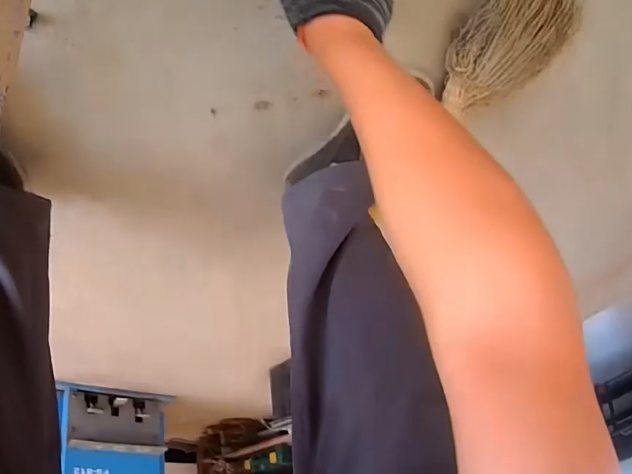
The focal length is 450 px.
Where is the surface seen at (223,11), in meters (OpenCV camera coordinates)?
(-0.081, -0.239, 0.424)

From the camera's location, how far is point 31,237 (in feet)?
1.448

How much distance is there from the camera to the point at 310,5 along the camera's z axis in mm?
321

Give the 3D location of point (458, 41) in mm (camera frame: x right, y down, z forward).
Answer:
(188, -233, 493)

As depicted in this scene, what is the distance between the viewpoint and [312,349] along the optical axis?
1.522ft

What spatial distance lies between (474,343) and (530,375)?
0.118 ft

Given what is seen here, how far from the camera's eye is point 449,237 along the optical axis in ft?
0.803

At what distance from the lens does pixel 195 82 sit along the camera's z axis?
0.492m

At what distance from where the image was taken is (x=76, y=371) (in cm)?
117.4

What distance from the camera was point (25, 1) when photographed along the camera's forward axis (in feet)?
0.545

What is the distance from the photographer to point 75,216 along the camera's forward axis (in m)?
0.620

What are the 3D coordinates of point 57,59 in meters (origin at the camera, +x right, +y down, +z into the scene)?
(-0.267, -0.207, 0.407)

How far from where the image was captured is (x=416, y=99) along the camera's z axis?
0.286 metres
